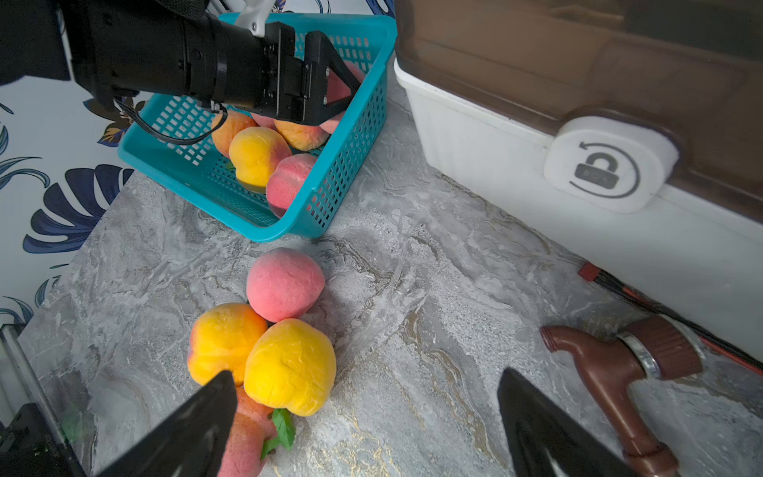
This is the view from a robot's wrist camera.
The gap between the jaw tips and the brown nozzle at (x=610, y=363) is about 21 cm.
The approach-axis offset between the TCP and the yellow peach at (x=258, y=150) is 28 cm.
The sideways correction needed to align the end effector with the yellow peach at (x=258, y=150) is 14 cm to the left.
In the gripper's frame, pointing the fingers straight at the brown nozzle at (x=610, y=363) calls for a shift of 18 cm to the right and 8 cm down.
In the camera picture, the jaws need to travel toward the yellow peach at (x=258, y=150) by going up.
